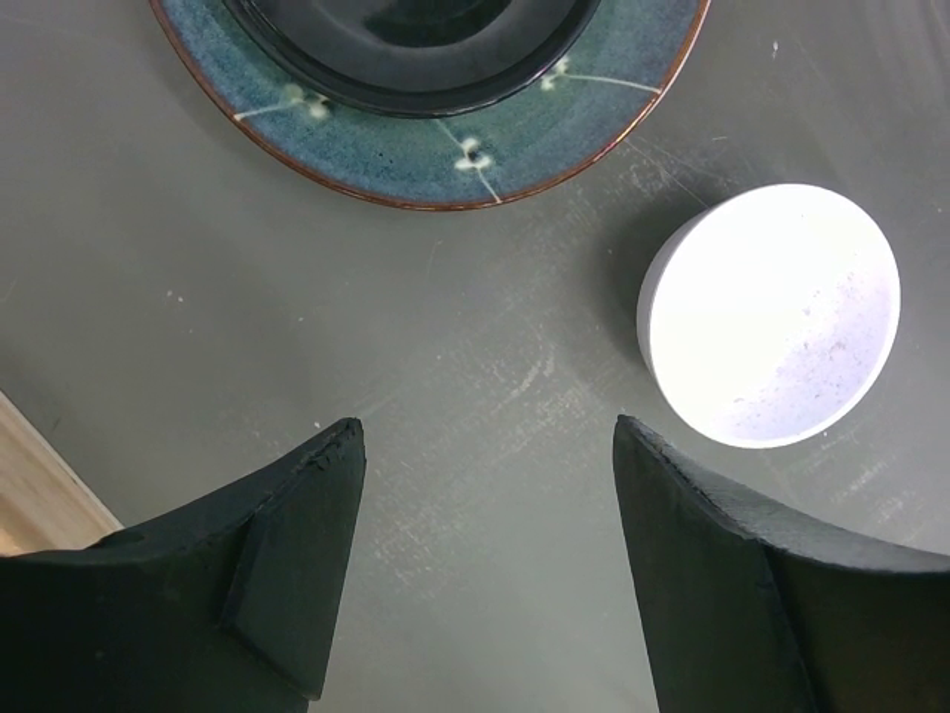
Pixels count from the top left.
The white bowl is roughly 4.4 inches across.
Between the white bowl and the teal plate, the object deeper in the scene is the white bowl.
